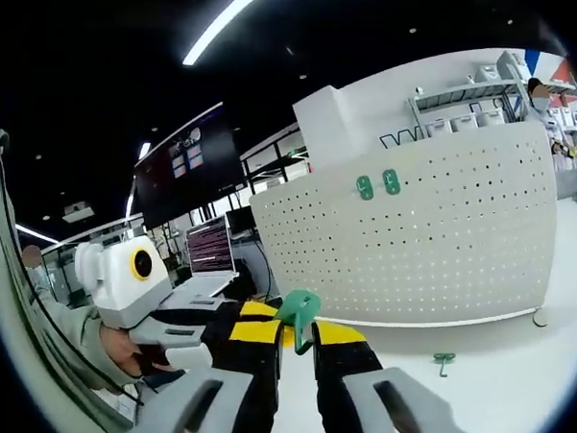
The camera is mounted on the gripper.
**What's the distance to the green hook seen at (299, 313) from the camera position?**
118 mm

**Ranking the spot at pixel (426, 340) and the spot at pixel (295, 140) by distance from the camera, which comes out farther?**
the spot at pixel (295, 140)

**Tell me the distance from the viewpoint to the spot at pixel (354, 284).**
410 mm

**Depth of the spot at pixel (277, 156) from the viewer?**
4232 mm

